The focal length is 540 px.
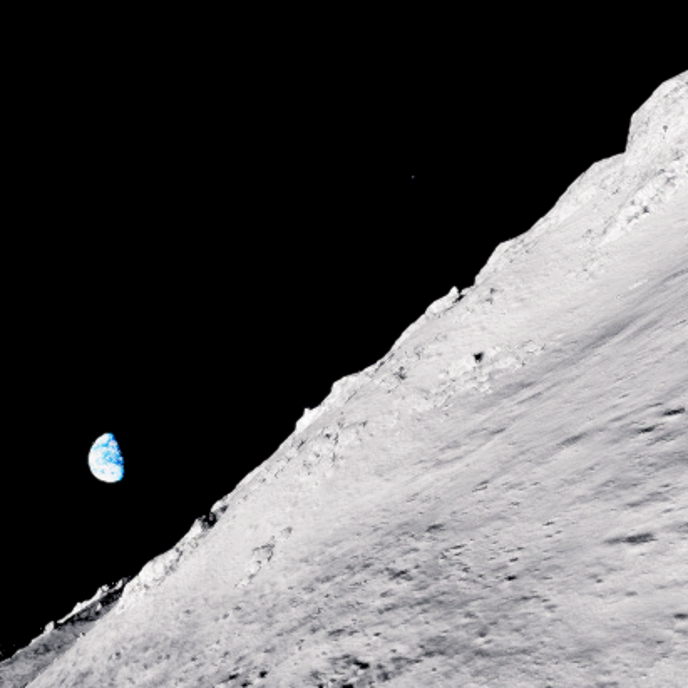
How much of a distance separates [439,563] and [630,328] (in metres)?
18.4

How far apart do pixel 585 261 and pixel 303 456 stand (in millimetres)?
31179

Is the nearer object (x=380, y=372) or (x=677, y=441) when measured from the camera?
(x=677, y=441)

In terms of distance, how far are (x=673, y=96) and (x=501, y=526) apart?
2527 inches

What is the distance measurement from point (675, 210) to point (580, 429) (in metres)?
32.9

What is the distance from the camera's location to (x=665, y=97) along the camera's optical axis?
62.5 metres

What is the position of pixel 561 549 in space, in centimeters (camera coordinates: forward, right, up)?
(1412, 599, -570)

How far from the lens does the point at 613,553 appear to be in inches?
497

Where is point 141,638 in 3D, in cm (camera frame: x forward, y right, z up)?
(4062, -1578, -2315)

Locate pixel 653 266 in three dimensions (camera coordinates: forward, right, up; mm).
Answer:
(38290, 22260, 5356)

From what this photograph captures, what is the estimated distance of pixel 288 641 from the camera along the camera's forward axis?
2101 cm

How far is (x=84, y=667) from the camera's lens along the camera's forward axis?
4439 centimetres

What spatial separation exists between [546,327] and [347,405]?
73.5 ft

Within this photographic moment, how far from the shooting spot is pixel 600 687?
30.5ft

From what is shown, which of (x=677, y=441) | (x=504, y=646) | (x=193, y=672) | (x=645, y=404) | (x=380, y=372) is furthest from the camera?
(x=380, y=372)

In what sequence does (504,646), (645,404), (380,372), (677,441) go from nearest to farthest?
(504,646), (677,441), (645,404), (380,372)

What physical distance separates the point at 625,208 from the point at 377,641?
45375 mm

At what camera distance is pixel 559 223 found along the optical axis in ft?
208

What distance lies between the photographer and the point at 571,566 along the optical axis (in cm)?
1317

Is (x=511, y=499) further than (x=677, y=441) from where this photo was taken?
Yes

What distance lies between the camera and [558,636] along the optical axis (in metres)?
11.2

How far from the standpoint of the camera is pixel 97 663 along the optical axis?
1665 inches

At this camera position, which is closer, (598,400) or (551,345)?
(598,400)
